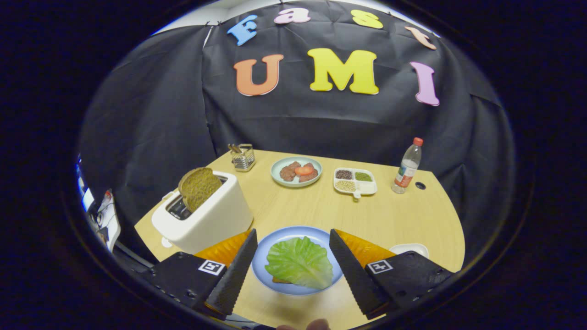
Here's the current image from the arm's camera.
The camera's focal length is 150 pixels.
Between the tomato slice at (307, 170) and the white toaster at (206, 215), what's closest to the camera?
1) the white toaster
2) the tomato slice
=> 1)
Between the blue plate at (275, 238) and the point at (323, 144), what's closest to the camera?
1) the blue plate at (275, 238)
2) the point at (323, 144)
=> 1)
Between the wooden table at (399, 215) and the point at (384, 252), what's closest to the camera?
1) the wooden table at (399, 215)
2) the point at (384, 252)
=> 2)
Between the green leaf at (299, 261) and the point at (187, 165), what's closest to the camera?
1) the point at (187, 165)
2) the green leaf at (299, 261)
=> 2)
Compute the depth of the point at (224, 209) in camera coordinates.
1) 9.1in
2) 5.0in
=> 1)
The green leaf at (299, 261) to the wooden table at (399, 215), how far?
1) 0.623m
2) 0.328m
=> 2)
